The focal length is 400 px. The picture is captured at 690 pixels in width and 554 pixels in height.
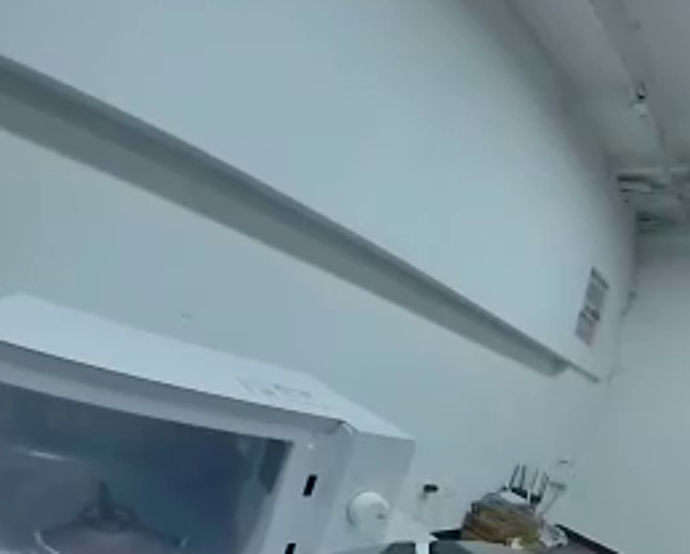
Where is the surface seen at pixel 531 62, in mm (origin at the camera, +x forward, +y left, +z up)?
(2102, -1025, 1291)

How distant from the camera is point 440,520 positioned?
7.073ft

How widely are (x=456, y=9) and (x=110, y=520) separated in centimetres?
222.4

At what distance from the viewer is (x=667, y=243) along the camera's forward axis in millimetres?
2973

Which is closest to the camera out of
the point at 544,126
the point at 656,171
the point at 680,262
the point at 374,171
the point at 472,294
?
the point at 374,171

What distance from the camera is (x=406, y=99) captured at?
1.639 metres

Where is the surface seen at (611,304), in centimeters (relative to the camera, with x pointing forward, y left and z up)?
(289.2, -220.1, -17.1)

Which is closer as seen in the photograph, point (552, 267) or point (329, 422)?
point (329, 422)

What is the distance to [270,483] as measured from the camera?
0.374 meters

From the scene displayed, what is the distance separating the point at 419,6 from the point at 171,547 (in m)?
2.018

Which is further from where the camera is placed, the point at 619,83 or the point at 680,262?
the point at 680,262

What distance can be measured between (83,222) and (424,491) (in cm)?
208.1

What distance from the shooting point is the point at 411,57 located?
1.642m

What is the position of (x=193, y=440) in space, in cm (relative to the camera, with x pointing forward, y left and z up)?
(55.4, 23.0, -23.3)

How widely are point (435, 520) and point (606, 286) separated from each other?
224.7cm

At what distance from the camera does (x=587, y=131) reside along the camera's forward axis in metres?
2.499

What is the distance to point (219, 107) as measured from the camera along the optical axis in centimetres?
125.8

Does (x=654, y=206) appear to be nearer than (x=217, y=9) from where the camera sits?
No

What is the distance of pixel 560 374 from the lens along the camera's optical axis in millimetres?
2746

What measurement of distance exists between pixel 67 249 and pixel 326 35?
3.686 feet

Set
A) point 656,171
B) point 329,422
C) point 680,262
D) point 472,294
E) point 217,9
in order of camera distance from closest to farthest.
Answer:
point 329,422
point 217,9
point 472,294
point 656,171
point 680,262

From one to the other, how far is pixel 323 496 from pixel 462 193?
1712 mm

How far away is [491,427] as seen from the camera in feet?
7.694
